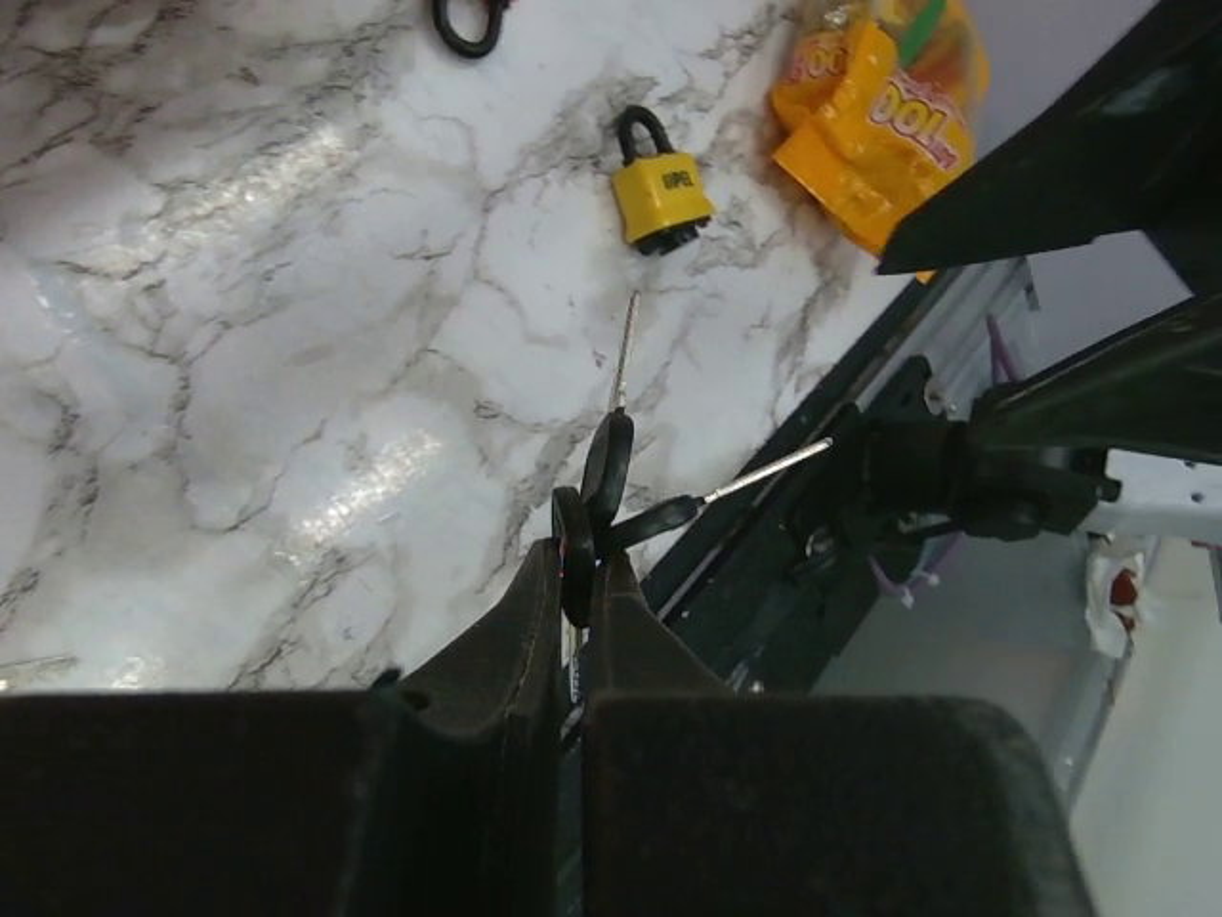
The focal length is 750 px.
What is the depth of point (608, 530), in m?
0.135
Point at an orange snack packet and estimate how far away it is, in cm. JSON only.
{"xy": [881, 138], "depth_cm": 42.9}
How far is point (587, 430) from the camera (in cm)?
36.7
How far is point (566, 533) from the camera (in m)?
0.130
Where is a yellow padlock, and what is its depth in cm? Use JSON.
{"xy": [659, 191], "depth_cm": 35.6}
